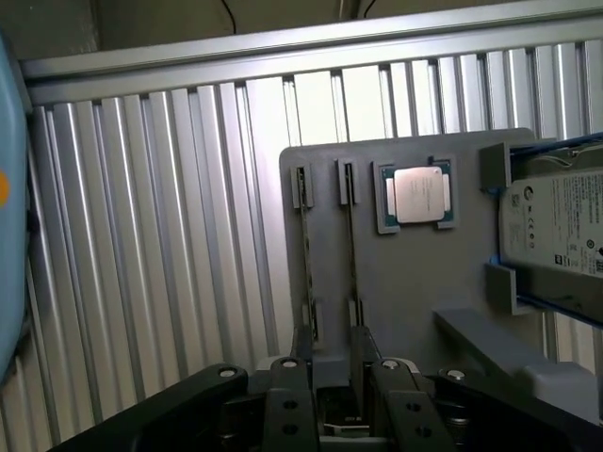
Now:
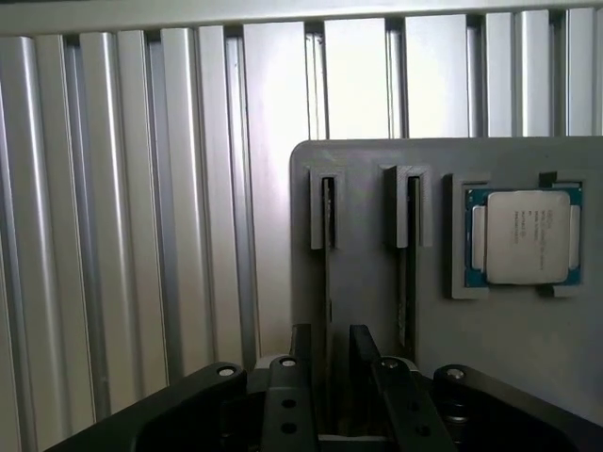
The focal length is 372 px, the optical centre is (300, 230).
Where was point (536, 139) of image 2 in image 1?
[420, 137]
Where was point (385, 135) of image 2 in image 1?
[335, 141]
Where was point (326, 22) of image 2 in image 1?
[295, 75]
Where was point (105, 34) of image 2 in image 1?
[163, 92]
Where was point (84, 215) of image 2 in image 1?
[157, 202]
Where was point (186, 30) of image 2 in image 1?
[212, 86]
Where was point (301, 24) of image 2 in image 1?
[280, 77]
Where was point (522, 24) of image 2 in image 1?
[412, 68]
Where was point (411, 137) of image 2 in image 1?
[350, 141]
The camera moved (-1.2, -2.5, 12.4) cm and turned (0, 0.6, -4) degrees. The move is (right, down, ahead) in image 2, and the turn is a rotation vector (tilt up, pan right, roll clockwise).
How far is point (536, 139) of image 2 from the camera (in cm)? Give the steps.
Match in image 1: (420, 137)
Lens distortion: small
Corrected for the turn = (420, 137) rotated by (0, -0.6, 4) degrees = (422, 146)
Disparity in x = 422 - 536 = -114 px
Pixels from centre = 422 - 300 = 122 px
Depth = (focal length * move right - pixels from centre * move ahead) / disparity = (372 * (-1.2) - 122 * 12.4) / (-114) = (-446.4 - 1512.8) / (-114) = -1959.2 / (-114) = 17.2 cm
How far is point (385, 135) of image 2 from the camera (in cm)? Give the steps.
Match in image 1: (335, 141)
Lens distortion: small
Corrected for the turn = (335, 141) rotated by (0, -0.6, 4) degrees = (337, 144)
Disparity in x = 337 - 385 = -48 px
Pixels from centre = 337 - 300 = 37 px
Depth = (focal length * move right - pixels from centre * move ahead) / disparity = (372 * (-1.2) - 37 * 12.4) / (-48) = (-446.4 - 458.8) / (-48) = -905.2 / (-48) = 18.9 cm
